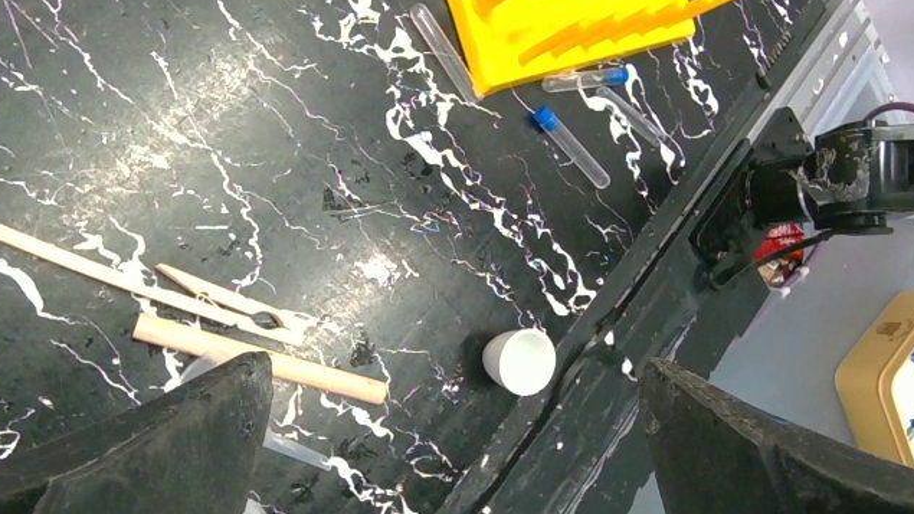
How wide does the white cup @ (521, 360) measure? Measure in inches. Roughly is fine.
about 2 in
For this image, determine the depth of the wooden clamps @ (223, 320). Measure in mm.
about 349 mm
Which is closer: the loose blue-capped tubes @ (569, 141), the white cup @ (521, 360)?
the white cup
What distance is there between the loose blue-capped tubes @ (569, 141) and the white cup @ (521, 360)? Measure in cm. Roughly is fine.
about 18 cm
